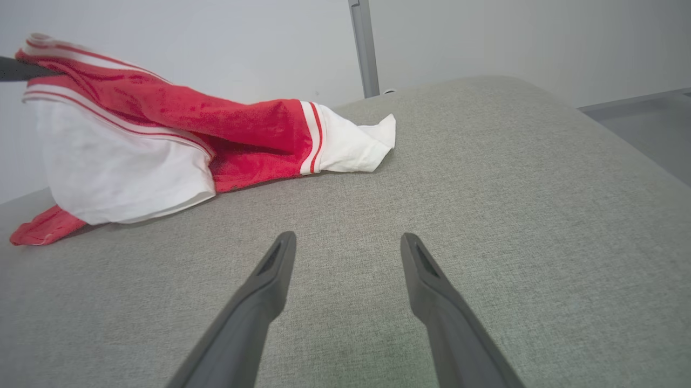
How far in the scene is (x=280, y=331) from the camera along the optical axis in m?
0.172

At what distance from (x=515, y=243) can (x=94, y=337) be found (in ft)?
1.041

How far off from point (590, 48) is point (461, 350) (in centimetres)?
86.0

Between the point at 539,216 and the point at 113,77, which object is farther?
the point at 113,77

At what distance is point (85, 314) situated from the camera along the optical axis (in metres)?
0.208

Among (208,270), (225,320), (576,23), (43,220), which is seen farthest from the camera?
(576,23)

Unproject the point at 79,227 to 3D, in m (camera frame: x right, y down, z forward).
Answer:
(-0.293, 0.039, 0.286)

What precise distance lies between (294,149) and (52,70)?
216 mm

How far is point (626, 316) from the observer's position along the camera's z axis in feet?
0.462

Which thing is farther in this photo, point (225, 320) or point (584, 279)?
point (584, 279)

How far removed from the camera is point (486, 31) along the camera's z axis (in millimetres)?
560

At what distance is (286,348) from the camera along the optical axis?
0.165m

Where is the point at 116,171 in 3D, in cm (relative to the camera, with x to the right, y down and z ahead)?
(-21.7, -2.0, 25.1)

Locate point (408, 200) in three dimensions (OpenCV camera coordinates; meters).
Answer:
(0.055, 0.007, 0.229)

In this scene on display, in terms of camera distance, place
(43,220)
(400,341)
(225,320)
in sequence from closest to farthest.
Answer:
(225,320)
(400,341)
(43,220)

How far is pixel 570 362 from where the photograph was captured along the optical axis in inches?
5.21

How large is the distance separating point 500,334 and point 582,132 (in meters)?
0.226

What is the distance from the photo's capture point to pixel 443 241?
0.641ft

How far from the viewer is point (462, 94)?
352mm

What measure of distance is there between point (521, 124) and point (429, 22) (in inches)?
14.78

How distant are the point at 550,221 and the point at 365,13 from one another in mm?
493

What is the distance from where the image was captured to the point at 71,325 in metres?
0.205
